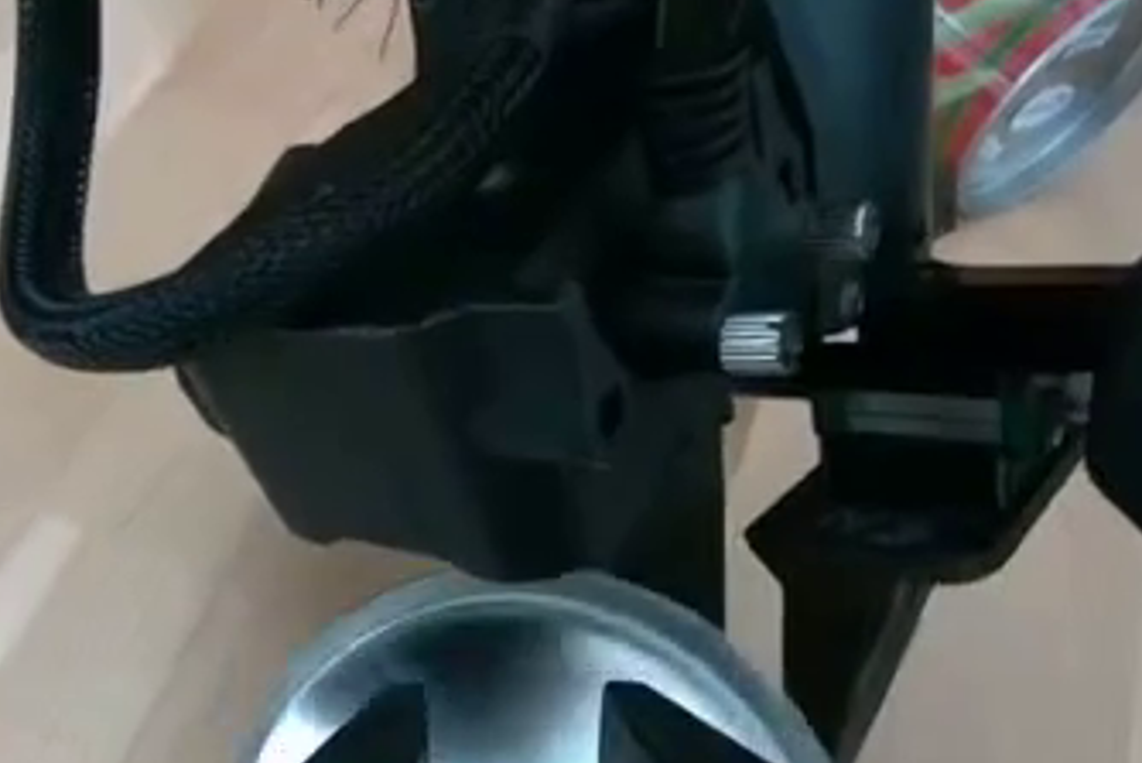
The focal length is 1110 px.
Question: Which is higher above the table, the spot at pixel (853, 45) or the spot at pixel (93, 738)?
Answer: the spot at pixel (853, 45)

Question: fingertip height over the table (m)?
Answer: about 0.110m

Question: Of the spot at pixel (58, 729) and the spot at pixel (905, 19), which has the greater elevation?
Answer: the spot at pixel (905, 19)

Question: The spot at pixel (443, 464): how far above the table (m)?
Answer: about 0.127m

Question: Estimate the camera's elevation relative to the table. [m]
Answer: about 0.214m

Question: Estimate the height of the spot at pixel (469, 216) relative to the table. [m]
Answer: about 0.140m

